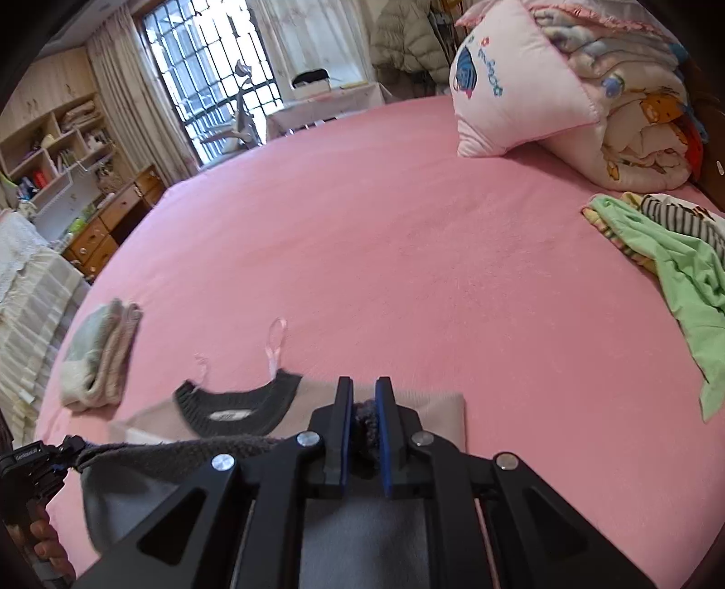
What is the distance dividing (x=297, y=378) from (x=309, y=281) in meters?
0.149

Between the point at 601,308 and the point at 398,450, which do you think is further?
the point at 601,308

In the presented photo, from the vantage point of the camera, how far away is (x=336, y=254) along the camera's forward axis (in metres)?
0.395

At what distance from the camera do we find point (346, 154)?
670mm

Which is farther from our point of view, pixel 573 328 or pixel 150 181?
pixel 150 181

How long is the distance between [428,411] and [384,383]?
0.417 ft

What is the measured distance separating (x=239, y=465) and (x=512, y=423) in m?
0.220

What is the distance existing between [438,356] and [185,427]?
0.297 meters

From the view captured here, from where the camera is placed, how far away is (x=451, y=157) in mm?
542

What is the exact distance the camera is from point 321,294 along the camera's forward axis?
13.78 inches

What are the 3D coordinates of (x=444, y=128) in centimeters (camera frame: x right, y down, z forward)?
(24.4, -55.0, 67.7)

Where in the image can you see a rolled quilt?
(634, 118)

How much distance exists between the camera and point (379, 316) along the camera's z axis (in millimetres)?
308

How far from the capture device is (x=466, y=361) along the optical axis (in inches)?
9.86

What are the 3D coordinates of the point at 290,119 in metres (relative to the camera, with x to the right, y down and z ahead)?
(-0.406, -1.063, 1.225)

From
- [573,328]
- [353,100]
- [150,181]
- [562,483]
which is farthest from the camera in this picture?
[150,181]

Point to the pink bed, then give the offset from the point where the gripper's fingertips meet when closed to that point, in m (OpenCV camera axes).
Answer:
[407, 226], offset (0.065, -0.164, 0.272)

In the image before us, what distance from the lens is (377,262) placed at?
364 mm

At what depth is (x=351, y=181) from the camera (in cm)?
54.5
